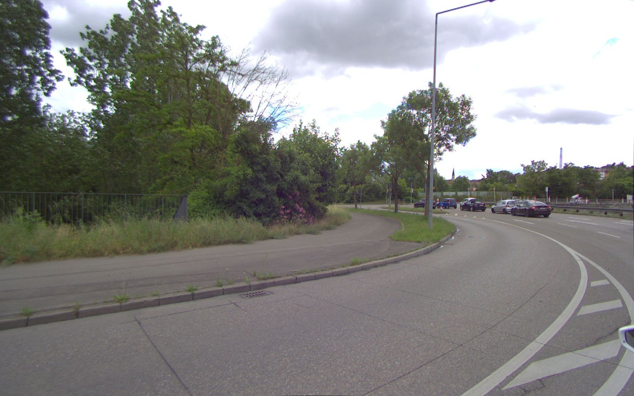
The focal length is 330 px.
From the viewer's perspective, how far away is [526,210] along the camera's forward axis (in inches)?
1221

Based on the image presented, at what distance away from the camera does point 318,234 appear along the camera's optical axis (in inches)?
494

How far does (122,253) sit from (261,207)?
6.41 metres

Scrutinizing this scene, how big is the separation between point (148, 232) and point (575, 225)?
23248mm

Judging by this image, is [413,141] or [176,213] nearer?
[176,213]

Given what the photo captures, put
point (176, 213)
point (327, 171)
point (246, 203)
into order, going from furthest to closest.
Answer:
point (327, 171) → point (246, 203) → point (176, 213)

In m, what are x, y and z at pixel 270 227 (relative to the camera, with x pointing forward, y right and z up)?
(12.07, -1.83, -0.98)

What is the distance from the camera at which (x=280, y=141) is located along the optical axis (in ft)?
48.7

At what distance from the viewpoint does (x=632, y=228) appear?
17.6m

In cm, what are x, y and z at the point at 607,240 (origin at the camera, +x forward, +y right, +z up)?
(1283, 1135, -152)

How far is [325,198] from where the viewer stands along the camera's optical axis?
1816 centimetres

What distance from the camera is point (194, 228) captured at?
382 inches

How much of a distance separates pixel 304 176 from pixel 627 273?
11387 mm

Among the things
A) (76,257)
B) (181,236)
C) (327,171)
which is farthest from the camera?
(327,171)

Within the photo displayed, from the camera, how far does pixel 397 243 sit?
35.8ft

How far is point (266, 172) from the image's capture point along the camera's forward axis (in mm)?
14113

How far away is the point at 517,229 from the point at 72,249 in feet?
63.6

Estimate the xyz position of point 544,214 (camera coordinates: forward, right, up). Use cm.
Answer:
(2996, 2072, -128)

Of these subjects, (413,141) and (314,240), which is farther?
(413,141)

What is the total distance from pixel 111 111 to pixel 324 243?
24143 mm

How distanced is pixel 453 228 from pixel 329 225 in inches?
288

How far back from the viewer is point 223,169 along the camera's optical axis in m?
14.3

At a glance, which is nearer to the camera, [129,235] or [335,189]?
[129,235]
